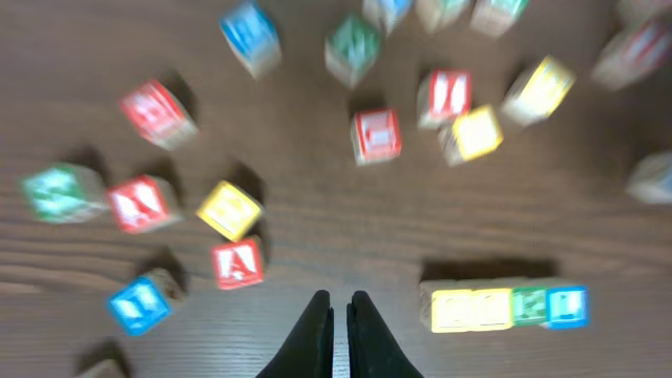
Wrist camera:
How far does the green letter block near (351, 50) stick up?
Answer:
31mm.
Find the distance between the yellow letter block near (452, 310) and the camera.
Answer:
247mm.
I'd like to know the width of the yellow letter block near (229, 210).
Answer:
35mm.
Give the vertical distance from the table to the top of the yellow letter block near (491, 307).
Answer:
31mm.
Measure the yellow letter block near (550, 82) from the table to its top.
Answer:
31mm.
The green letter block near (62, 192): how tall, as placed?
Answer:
31mm.
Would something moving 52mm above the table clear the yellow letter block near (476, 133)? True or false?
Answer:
True.
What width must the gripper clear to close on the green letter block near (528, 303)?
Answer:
26mm.
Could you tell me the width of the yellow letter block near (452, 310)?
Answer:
31mm.
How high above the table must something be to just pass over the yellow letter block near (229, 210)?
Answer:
31mm.
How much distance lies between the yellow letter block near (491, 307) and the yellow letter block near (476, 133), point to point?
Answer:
129mm.
